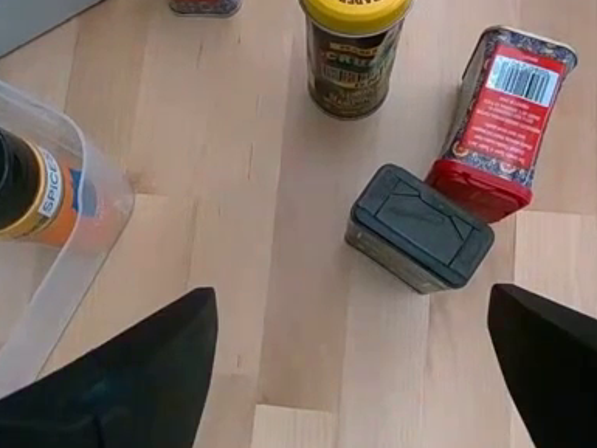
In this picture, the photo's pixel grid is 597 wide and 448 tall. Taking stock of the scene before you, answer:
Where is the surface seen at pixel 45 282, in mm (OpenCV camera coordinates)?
(-128, 30, 255)

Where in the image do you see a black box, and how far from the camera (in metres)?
[419, 228], 0.215 metres

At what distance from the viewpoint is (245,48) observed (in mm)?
321

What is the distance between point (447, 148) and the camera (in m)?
0.241

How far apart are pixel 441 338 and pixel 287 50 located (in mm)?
199

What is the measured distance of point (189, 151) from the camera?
0.311 meters

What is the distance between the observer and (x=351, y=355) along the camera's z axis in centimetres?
28.5

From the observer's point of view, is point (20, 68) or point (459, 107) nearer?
point (459, 107)

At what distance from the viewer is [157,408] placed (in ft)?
0.242

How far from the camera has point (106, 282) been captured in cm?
30.1

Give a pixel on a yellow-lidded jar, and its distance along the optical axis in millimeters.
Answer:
(355, 24), 206 millimeters

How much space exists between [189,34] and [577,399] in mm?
310

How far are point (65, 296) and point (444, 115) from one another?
251 mm

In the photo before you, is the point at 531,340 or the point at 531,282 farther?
the point at 531,282

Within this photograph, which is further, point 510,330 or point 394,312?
point 394,312

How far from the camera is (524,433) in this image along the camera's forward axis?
0.894 feet

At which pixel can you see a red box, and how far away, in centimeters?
(503, 109), 23.4 centimeters

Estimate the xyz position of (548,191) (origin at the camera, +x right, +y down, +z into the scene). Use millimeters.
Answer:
(147, -19, 294)

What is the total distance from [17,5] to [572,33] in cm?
33.6

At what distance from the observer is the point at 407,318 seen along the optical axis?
0.941 feet
